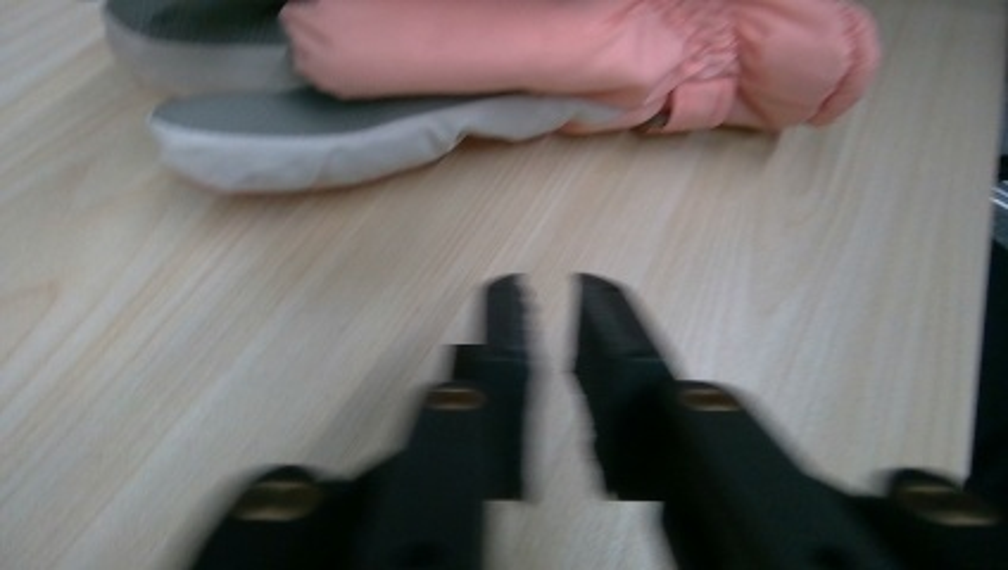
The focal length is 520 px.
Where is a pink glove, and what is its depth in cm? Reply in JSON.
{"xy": [761, 65], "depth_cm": 15.2}
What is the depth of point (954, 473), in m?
0.145
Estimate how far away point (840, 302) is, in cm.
16.3
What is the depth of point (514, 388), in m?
0.077
